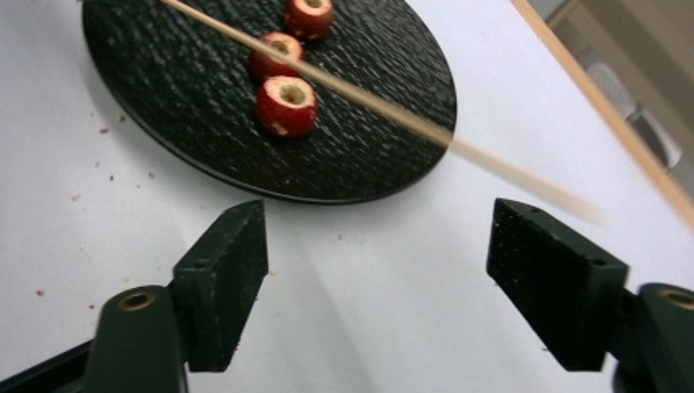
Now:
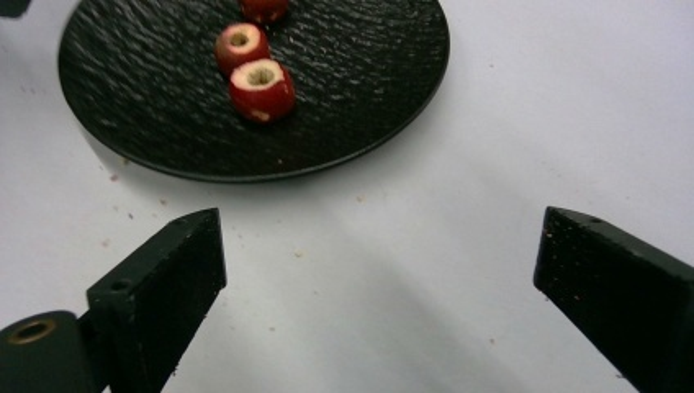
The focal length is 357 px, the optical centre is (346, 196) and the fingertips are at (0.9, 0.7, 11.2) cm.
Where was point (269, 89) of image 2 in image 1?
[297, 109]
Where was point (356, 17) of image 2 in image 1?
[382, 68]
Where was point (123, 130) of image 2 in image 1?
[138, 90]
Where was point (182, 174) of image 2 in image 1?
[190, 160]
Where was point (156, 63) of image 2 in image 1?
[186, 31]
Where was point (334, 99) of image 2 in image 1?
[346, 137]
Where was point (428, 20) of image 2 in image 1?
[442, 100]
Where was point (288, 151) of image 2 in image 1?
[295, 174]
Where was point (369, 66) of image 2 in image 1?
[382, 119]
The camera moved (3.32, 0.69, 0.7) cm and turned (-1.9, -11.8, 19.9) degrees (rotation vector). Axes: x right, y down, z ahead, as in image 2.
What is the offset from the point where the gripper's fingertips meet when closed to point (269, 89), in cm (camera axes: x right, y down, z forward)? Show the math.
In image 1: (297, 109)
Lens distortion: small
With the camera's turn undone = (297, 109) rotated by (1.9, 11.8, -19.9) degrees = (341, 107)
Shift in x = 341 − 269 = 72 px
Pixels from centre = 341 − 346 = -5 px
Depth = (focal length × move right − pixels from centre × move ahead) ÷ shift = (357 × 3.32 − (-5) × 0.7) ÷ 72 = (1185.24 − (-3.5)) ÷ 72 = 1188.74 ÷ 72 = 16.5 cm
Right of the camera = (x − centre x) × depth ÷ focal length = (269 − 346) × 16.5 ÷ 357 = -3.6 cm
Down from the camera = (y − centre y) × depth ÷ focal length = (89 − 196) × 16.5 ÷ 357 = -4.9 cm
From the fingertips = (right, down, depth) − fingertips = (-3.6, -4.9, 16.5) − (0.9, 0.7, 11.2) = (-4.5, -5.6, 5.3) cm
Between the fingers? no
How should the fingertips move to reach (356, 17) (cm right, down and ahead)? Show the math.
In image 1: (382, 68)
Lens distortion: small
With the camera's turn undone = (382, 68) rotated by (1.9, 11.8, -19.9) degrees = (407, 33)
Shift in x = 407 − 356 = 51 px
Pixels from centre = 407 − 346 = 61 px
Depth = (focal length × move right − pixels from centre × move ahead) ÷ shift = (357 × 3.32 − 61 × 0.7) ÷ 51 = (1185.24 − 42.7) ÷ 51 = 1142.54 ÷ 51 = 22.4 cm
Right of the camera = (x − centre x) × depth ÷ focal length = (356 − 346) × 22.4 ÷ 357 = 0.6 cm
Down from the camera = (y − centre y) × depth ÷ focal length = (17 − 196) × 22.4 ÷ 357 = -11.2 cm
From the fingertips = (right, down, depth) − fingertips = (0.6, -11.2, 22.4) − (0.9, 0.7, 11.2) = (-0.3, -11.9, 11.2) cm
Between the fingers? no
